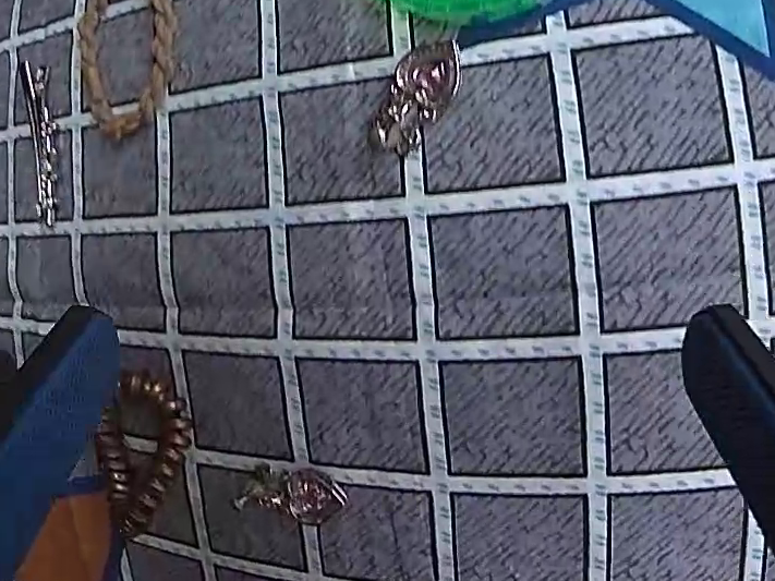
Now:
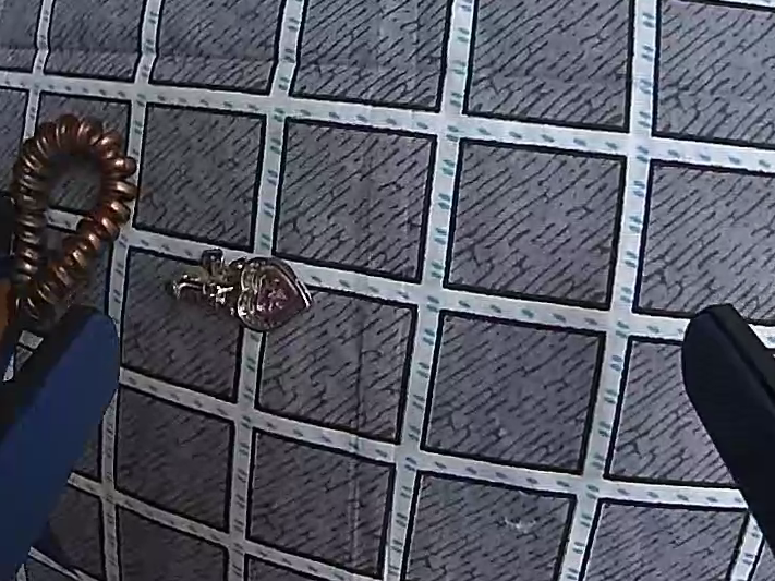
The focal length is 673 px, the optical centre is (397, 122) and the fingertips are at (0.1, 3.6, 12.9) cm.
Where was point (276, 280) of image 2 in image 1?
[317, 484]
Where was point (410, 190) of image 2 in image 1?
[406, 405]
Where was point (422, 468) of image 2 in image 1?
out of view
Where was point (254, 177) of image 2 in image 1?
[281, 404]
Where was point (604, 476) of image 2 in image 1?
out of view
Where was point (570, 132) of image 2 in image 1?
[529, 342]
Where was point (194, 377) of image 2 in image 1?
[271, 556]
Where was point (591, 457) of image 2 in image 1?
out of view
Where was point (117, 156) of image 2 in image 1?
[169, 399]
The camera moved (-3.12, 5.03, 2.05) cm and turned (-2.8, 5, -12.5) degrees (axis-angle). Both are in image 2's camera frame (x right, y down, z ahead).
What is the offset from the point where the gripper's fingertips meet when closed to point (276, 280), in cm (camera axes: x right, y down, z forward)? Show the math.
In image 1: (317, 484)
Lens distortion: too large to triangulate
Depth ≈ 15.6 cm
Right of the camera ≈ -2.9 cm
Down from the camera ≈ 3.8 cm
From the fingertips = (right, down, depth) - fingertips = (-2.9, 3.8, 15.6) - (0.1, 3.6, 12.9) = (-3.0, 0.2, 2.7) cm
Between the fingers? no
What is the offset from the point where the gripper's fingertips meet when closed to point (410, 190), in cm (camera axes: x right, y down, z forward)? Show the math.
In image 1: (406, 405)
Lens distortion: too large to triangulate
Depth ≈ 15.4 cm
Right of the camera = (x - centre x) · depth / focal length = (410 - 397) · 15.4 / 673 = 0.3 cm
Down from the camera = (y - centre y) · depth / focal length = (190 - 122) · 15.4 / 673 = 1.6 cm
From the fingertips = (right, down, depth) - fingertips = (0.3, 1.6, 15.4) - (0.1, 3.6, 12.9) = (0.2, -2.0, 2.5) cm
Between the fingers? no
